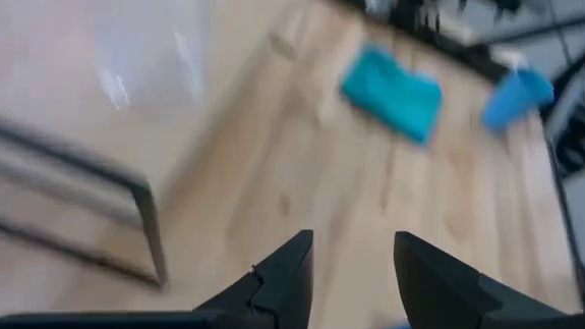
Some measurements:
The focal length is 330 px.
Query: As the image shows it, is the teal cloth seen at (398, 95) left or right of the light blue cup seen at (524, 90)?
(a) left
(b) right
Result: a
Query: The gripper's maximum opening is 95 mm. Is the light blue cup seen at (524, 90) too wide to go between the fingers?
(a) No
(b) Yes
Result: a
